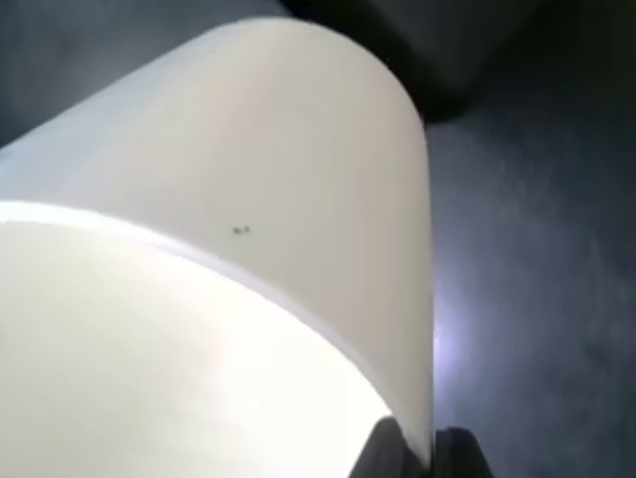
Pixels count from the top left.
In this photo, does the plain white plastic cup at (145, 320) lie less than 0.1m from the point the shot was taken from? nope
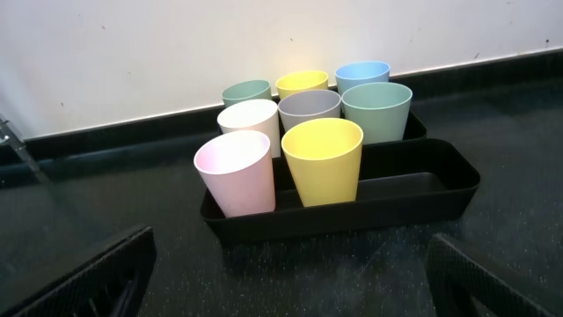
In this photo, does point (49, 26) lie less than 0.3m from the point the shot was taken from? nope
